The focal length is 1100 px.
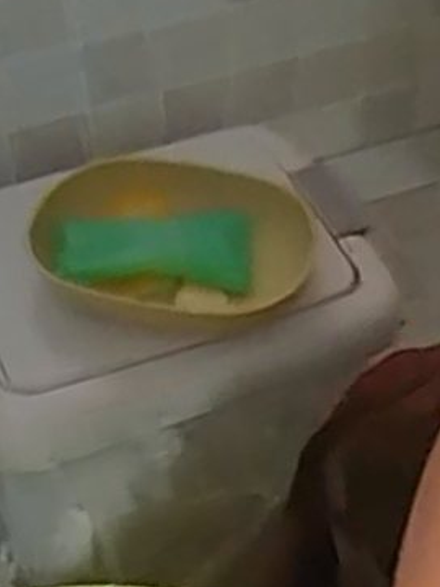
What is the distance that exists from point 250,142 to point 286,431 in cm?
65.5

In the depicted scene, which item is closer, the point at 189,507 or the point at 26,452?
the point at 26,452

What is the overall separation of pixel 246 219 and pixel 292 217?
0.083ft

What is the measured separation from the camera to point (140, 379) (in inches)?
22.40

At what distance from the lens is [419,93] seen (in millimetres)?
1255

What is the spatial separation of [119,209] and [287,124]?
2.073ft

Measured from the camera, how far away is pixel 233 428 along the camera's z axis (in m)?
0.597

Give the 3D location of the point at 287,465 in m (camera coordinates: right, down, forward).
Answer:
(0.037, 0.095, 0.618)

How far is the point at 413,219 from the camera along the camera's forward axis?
1227 millimetres

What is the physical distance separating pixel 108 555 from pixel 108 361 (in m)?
0.127

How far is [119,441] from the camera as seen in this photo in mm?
568

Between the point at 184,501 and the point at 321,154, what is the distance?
2.349ft

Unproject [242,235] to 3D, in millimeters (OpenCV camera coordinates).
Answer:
(12, -32, 611)

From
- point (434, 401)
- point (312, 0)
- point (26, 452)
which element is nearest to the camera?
point (434, 401)

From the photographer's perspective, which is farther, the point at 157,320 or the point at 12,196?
the point at 12,196

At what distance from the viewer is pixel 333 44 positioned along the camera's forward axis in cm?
116.7

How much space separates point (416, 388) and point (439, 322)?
32.85 inches

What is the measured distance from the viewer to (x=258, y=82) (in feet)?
3.830

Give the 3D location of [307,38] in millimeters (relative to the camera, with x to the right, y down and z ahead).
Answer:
(92, -269, 1154)

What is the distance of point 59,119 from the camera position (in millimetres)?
1100

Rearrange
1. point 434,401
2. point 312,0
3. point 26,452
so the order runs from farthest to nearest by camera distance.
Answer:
point 312,0 → point 26,452 → point 434,401

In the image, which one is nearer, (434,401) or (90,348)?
(434,401)

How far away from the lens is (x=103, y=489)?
0.601 m
